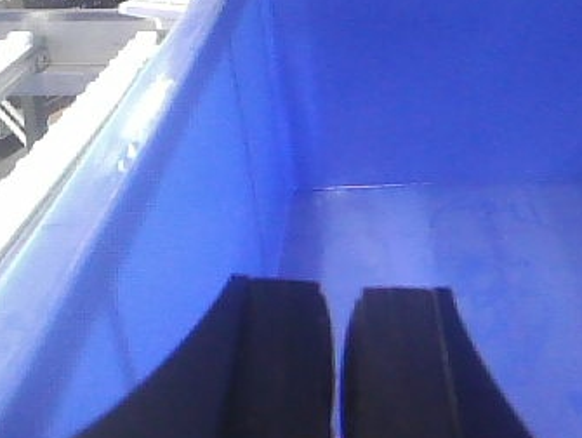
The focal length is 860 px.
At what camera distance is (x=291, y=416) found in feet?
0.288

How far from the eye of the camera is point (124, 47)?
94.9 centimetres

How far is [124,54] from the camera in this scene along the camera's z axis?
0.905m

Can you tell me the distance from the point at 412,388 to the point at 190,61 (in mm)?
245

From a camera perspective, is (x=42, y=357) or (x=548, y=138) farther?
(x=548, y=138)

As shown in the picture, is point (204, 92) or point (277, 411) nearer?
point (277, 411)

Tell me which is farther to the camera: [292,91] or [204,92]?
[292,91]

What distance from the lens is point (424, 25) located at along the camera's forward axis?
0.496m

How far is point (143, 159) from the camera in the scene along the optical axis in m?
0.250

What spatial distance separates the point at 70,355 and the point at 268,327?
10.1 centimetres

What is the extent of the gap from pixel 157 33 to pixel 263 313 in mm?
845

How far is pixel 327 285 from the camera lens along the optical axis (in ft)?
1.539

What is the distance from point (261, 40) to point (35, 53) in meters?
0.569

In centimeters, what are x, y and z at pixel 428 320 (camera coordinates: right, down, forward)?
(1.6, 1.2, 10.3)

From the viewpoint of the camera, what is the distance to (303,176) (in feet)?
1.804

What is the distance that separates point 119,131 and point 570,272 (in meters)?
0.287

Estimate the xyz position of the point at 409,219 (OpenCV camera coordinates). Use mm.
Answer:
(72, 1, 520)

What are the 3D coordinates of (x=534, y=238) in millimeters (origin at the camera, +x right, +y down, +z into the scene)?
(139, 11, 490)

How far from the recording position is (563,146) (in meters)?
0.526

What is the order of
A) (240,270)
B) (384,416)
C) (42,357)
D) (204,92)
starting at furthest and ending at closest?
(240,270) > (204,92) > (42,357) > (384,416)

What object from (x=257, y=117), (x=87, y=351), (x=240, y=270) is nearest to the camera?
(x=87, y=351)

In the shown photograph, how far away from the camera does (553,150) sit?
0.528m

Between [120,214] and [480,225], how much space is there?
1.056 ft
